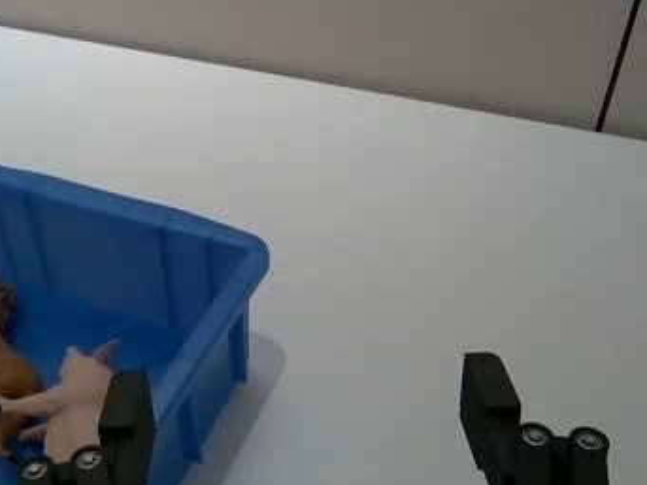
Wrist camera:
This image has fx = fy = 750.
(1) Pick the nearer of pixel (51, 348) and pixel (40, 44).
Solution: Pixel (51, 348).
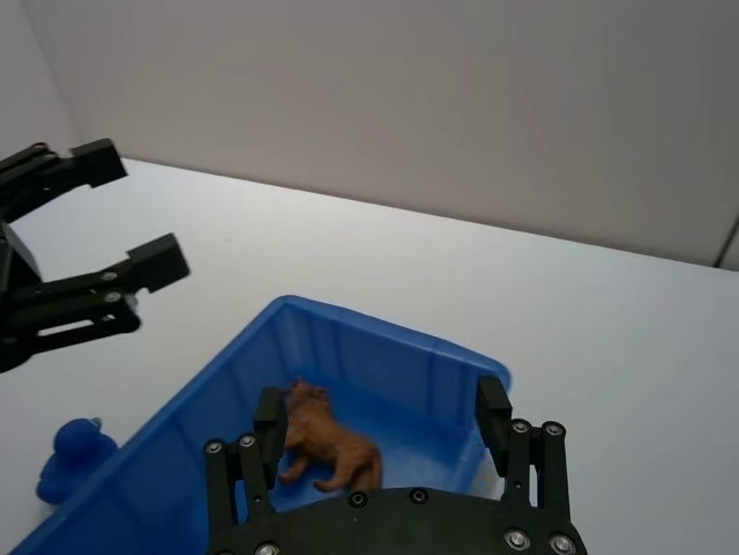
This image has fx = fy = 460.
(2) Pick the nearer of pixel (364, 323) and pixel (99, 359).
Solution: Pixel (364, 323).
